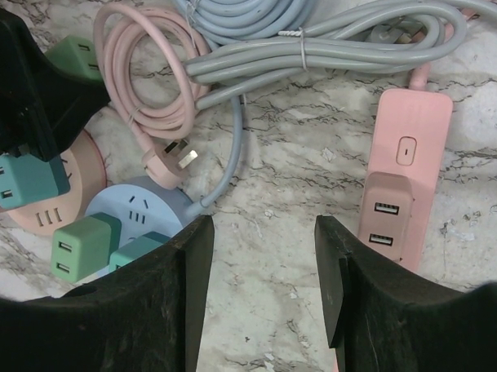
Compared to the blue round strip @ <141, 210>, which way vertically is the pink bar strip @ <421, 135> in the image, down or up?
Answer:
up
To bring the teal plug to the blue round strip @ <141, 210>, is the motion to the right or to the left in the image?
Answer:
right
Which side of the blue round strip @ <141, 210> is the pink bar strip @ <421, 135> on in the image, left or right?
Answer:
right
